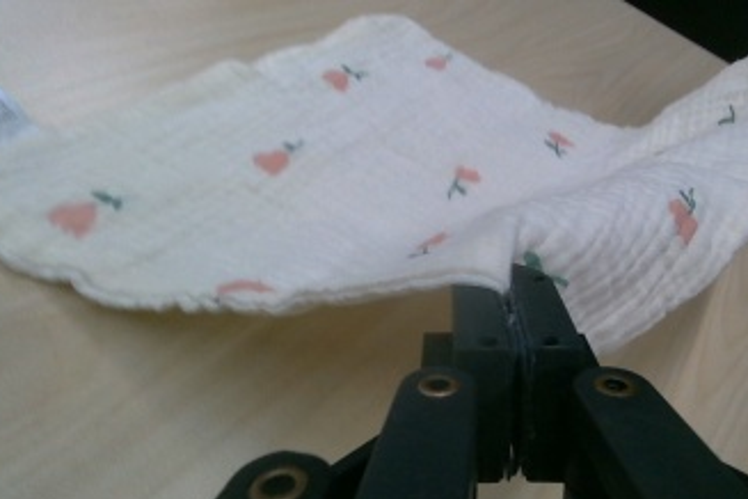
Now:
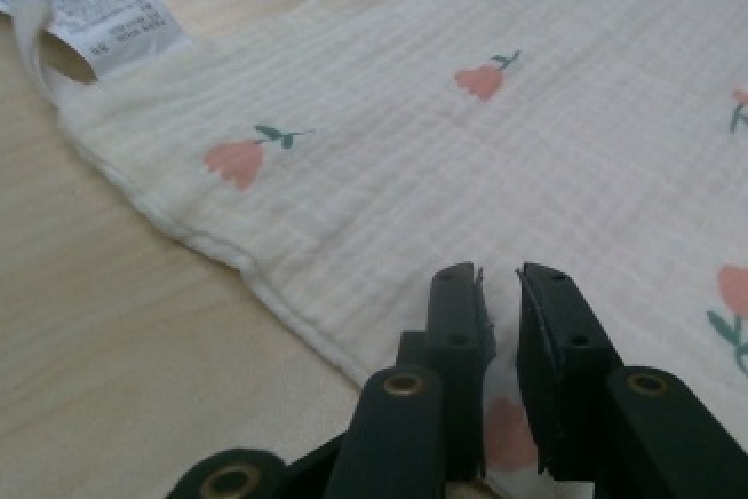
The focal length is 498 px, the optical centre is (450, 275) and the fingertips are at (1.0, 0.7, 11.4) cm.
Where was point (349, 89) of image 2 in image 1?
[170, 167]
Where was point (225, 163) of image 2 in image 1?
[65, 219]
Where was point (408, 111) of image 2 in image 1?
[215, 182]
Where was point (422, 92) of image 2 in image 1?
[227, 169]
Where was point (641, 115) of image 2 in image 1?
[389, 185]
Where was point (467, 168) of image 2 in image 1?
[257, 220]
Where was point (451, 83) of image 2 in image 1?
[250, 163]
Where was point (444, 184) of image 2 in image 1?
[237, 232]
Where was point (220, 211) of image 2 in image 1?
[60, 252]
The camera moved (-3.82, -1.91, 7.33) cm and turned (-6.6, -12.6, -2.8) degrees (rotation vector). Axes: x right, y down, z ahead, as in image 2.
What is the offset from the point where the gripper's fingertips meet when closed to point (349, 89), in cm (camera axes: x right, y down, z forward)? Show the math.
In image 1: (170, 167)
Lens distortion: small
With the camera's turn undone = (170, 167) rotated by (6.6, 12.6, 2.8) degrees = (300, 107)
Shift in x = 300 − 349 = -49 px
Pixels from centre = 300 − 450 = -150 px
Depth = (focal length × move right − pixels from centre × move ahead) / shift = (498 × (-3.82) − (-150) × 7.33) / (-49) = (-1902.36 − (-1099.5)) / (-49) = -802.86 / (-49) = 16.4 cm
Right of the camera = (x − centre x) × depth / focal length = (349 − 450) × 16.4 / 498 = -3.3 cm
Down from the camera = (y − centre y) × depth / focal length = (89 − 275) × 16.4 / 498 = -6.1 cm
Offset = (right, down, depth) − fingertips = (-3.3, -6.1, 16.4) − (1.0, 0.7, 11.4) = (-4.3, -6.8, 5.0) cm
Would closing now pinch that exact spot? no
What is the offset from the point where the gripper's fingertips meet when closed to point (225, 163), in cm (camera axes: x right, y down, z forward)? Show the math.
In image 1: (65, 219)
Lens distortion: small, but the shift is too small to rely on once the turn is undone
Depth by eye ≈ 13.2 cm
Right of the camera = (x − centre x) × depth / focal length = (225 − 450) × 13.2 / 498 = -6.0 cm
Down from the camera = (y − centre y) × depth / focal length = (163 − 275) × 13.2 / 498 = -3.0 cm
Offset = (right, down, depth) − fingertips = (-6.0, -3.0, 13.2) − (1.0, 0.7, 11.4) = (-7.0, -3.7, 1.8) cm
Would closing now pinch that exact spot? no
